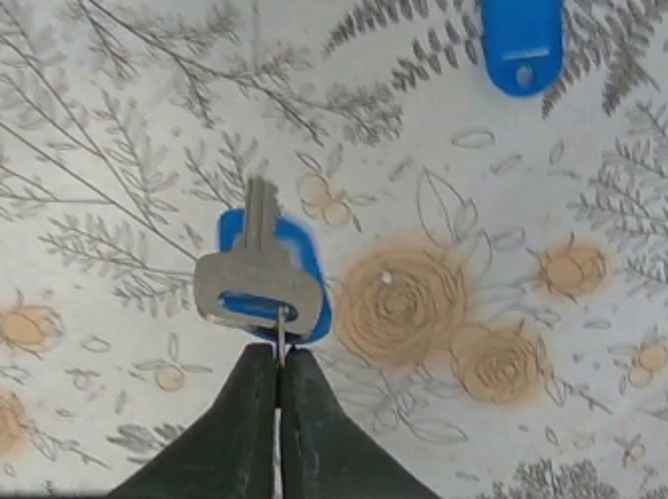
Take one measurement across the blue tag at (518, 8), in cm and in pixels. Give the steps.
Actual span ~ 2.2 cm
Endpoints: (482, 10), (560, 6)
Span in pixels = sqrt((560 - 482)**2 + (10 - 6)**2) = 78 px
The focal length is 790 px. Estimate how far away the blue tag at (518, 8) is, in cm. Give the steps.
Depth = focal length * actual span / span in pixels = 790 * 2.2 / 78 = 22.3 cm
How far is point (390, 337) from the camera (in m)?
0.253
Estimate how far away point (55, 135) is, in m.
0.225
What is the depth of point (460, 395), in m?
0.262
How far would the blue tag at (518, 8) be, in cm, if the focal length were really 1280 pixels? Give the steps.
Depth = focal length * actual span / span in pixels = 1280 * 2.2 / 78 = 36.1 cm
